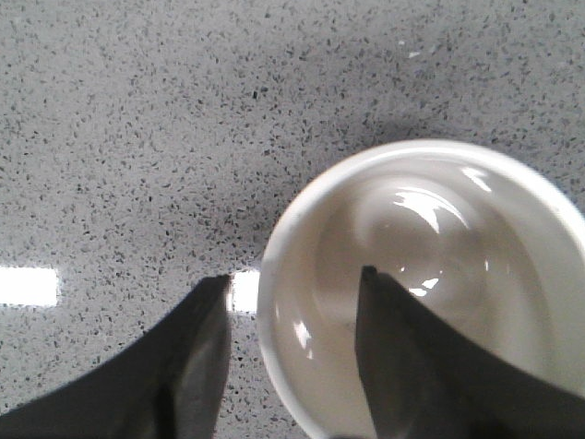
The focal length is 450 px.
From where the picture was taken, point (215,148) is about 22 centimetres away.
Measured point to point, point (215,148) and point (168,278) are 7 centimetres apart.
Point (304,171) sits 22 centimetres from the camera.
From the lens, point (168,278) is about 23 centimetres away.
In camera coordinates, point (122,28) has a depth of 22 centimetres.
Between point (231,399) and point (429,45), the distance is 19 centimetres.
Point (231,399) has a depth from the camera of 22 centimetres.
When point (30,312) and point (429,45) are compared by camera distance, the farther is point (30,312).
